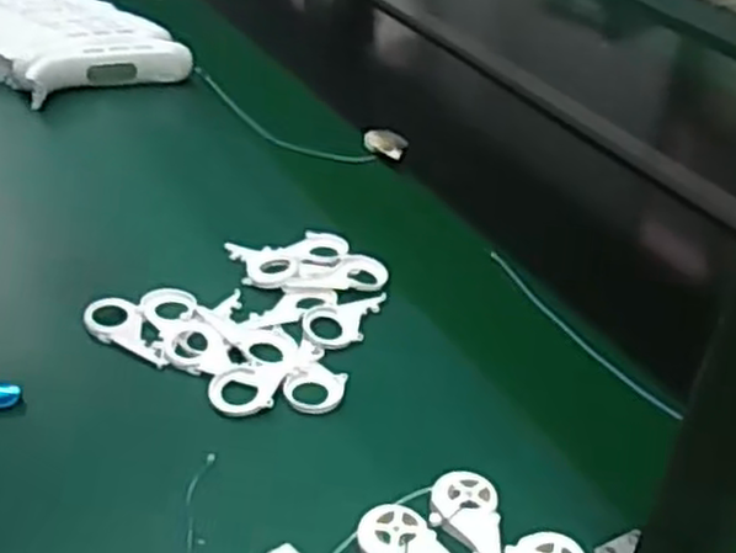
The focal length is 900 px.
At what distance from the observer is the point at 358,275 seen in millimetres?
835

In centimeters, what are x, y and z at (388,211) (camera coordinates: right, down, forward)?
(2.2, -6.7, 95.1)

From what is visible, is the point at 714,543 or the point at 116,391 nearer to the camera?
the point at 714,543

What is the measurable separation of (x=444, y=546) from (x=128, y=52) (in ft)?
2.672

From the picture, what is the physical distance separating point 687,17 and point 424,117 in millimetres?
819

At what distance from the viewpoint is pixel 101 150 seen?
3.447 ft

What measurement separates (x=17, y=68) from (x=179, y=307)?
49.6cm

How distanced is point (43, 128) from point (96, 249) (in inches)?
11.79

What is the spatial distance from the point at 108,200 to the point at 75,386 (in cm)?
29.7

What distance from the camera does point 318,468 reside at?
63.8 centimetres

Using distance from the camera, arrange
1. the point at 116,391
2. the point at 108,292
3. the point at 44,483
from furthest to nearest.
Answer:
the point at 108,292, the point at 116,391, the point at 44,483

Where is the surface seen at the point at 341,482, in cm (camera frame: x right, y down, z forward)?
(-1.9, 14.6, 63.0)

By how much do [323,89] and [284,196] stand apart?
162.2 centimetres

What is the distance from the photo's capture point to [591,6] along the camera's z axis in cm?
188.0

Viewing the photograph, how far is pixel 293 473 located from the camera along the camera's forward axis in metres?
0.632

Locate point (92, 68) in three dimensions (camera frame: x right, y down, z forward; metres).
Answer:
(-0.332, -0.249, 1.145)

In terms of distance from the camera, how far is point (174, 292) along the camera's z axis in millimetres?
793

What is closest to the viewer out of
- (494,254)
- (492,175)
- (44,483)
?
(44,483)

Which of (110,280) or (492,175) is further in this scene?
(492,175)

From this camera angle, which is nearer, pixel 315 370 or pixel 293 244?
pixel 315 370

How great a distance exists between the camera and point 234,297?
792 mm

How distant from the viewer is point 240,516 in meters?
0.594

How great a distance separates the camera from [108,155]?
103.7 cm
